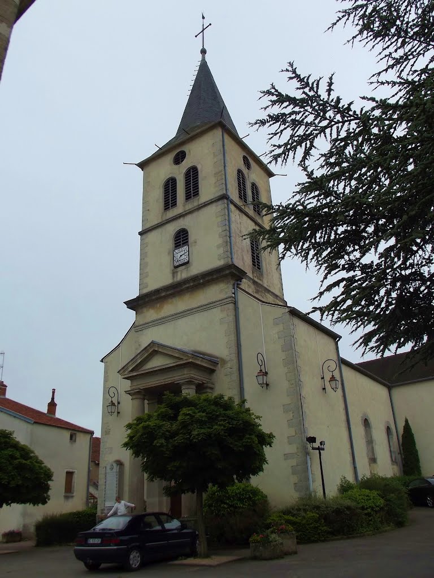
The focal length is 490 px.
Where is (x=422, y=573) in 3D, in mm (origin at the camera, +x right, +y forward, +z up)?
(3403, 8133, -4713)

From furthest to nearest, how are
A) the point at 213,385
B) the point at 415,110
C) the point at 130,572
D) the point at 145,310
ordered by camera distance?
the point at 145,310, the point at 213,385, the point at 130,572, the point at 415,110

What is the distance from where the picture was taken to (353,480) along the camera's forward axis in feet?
59.7

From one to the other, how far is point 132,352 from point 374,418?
12.7 meters

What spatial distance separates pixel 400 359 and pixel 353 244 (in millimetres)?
29285

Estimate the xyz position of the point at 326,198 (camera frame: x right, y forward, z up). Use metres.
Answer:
(1.92, 8.60, 1.58)

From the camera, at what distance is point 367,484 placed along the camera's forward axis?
17016mm

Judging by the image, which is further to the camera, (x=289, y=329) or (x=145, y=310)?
(x=145, y=310)

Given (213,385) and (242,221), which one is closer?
(213,385)

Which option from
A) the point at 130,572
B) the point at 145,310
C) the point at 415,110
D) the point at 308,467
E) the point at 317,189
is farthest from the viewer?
the point at 145,310

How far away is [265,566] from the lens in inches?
399

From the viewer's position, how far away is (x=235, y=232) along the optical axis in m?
21.3

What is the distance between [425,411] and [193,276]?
17638 millimetres

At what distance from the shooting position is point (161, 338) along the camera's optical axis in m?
20.5

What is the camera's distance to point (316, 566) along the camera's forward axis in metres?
9.45

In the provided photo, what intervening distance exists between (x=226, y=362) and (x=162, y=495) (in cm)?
520

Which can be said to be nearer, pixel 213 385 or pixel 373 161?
pixel 373 161

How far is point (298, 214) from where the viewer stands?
28.5ft

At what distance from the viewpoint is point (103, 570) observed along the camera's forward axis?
36.3ft

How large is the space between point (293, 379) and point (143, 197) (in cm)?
1338

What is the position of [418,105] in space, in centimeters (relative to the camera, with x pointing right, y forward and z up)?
(289, 705, 263)

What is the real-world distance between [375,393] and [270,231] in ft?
66.7

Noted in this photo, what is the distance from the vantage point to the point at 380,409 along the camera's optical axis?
2662cm
